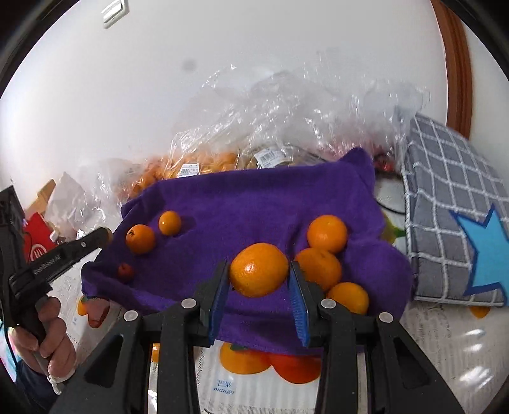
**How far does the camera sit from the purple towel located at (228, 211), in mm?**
approx. 267 mm

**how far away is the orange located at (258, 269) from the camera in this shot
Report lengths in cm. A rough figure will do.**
approx. 10 cm

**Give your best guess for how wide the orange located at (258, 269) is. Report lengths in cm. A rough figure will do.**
approx. 3 cm

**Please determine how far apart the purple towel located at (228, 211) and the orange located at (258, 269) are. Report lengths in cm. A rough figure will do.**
approx. 17 cm

